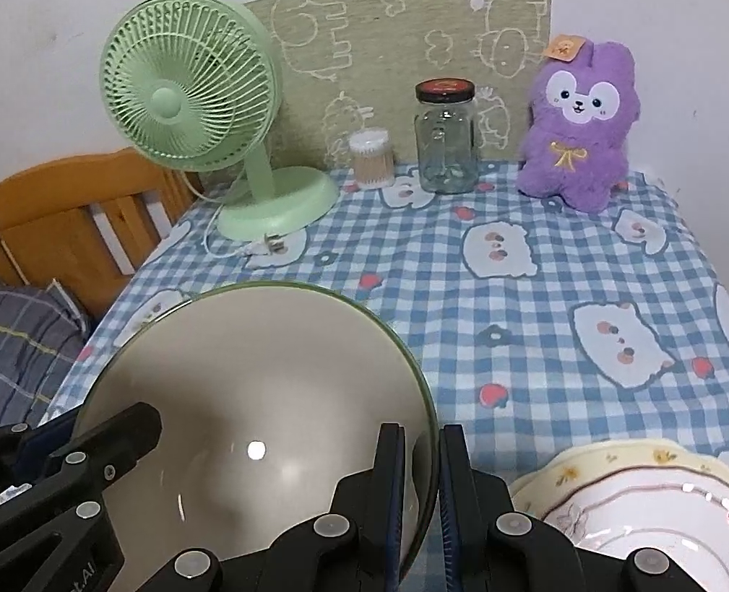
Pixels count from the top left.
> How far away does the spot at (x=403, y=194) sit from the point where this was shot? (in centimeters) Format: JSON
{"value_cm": 58}
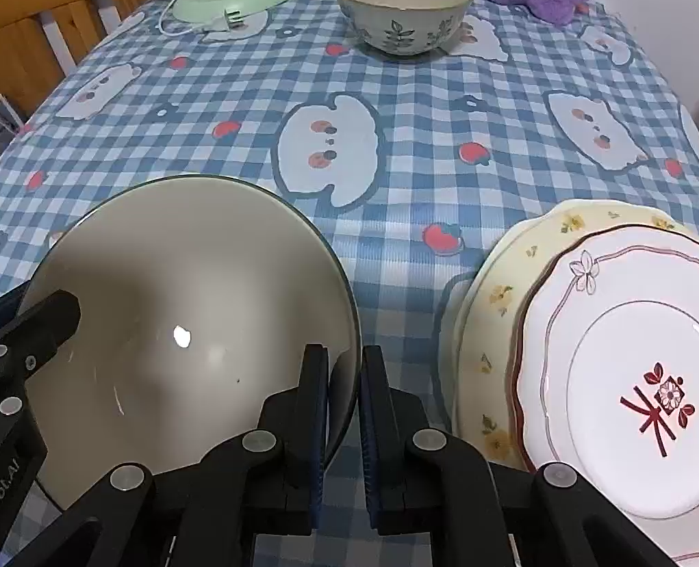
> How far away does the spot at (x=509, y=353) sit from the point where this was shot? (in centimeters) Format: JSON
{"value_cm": 16}
